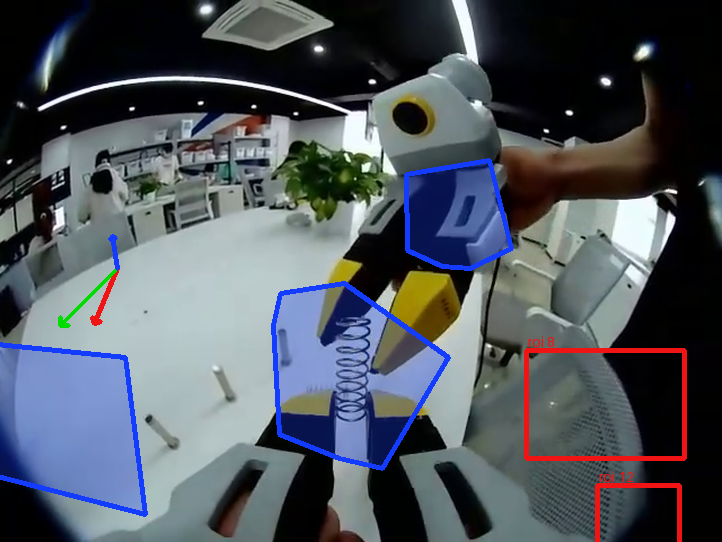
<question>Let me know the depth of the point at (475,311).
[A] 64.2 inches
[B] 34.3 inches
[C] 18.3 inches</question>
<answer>[C] 18.3 inches</answer>
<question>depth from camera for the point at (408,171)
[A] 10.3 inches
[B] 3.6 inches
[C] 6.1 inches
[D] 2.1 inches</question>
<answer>[C] 6.1 inches</answer>
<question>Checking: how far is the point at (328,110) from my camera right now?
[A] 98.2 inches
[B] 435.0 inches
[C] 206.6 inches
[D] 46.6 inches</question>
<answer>[C] 206.6 inches</answer>
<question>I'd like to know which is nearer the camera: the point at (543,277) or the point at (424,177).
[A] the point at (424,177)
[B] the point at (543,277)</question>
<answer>[A] the point at (424,177)</answer>
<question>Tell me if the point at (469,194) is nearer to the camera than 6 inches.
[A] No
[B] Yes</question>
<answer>[B] Yes</answer>
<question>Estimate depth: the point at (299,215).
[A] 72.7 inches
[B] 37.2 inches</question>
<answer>[B] 37.2 inches</answer>
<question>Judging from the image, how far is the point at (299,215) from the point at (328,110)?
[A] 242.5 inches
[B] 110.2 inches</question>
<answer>[A] 242.5 inches</answer>
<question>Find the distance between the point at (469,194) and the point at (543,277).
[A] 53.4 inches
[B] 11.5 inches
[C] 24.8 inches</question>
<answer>[A] 53.4 inches</answer>
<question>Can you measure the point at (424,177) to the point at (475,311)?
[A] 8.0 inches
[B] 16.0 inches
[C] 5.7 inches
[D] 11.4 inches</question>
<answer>[B] 16.0 inches</answer>
